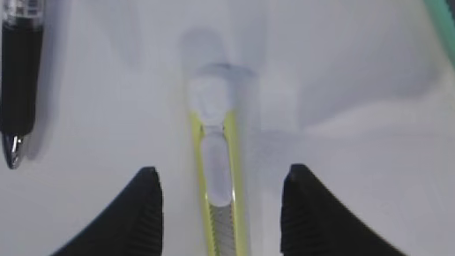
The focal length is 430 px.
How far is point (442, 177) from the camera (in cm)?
15.2
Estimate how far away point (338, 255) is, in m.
0.075
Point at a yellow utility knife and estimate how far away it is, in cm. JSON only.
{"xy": [211, 91], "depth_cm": 13.5}
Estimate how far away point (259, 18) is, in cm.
13.5
